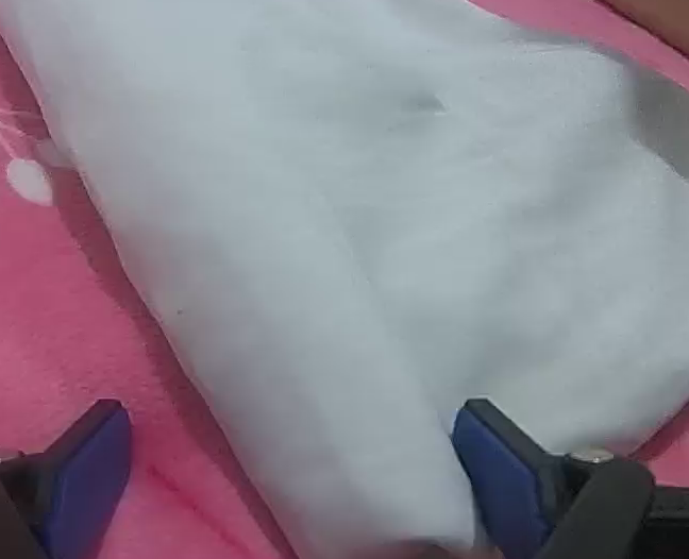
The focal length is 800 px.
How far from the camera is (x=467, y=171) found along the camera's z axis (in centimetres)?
19.8

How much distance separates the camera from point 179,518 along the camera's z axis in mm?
144

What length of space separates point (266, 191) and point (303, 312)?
2.9 cm

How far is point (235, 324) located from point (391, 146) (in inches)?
2.73

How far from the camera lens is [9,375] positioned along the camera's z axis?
15.4 cm

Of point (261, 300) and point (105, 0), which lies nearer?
point (261, 300)

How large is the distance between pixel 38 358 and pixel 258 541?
6.0cm

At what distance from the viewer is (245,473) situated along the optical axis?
15.6cm

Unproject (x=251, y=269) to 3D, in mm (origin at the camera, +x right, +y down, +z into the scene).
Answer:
(-18, -2, 153)

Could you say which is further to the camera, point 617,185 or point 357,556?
point 617,185

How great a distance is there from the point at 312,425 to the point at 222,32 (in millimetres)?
110

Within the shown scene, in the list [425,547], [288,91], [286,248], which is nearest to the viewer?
[425,547]

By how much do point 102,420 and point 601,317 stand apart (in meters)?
0.12

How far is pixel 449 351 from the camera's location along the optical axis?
0.555 feet

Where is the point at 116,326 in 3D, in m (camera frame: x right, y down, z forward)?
(-0.051, 0.011, 0.173)

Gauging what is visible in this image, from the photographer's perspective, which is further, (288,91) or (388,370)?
(288,91)

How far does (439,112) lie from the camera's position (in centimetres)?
20.9

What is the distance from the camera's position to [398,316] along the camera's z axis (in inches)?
6.59

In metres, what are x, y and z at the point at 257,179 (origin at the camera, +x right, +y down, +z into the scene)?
(-0.018, -0.021, 0.163)

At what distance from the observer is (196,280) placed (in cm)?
15.6

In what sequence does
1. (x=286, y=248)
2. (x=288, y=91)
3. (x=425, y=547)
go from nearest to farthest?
1. (x=425, y=547)
2. (x=286, y=248)
3. (x=288, y=91)

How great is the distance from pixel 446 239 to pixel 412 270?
14mm

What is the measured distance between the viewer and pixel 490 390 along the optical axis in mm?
172
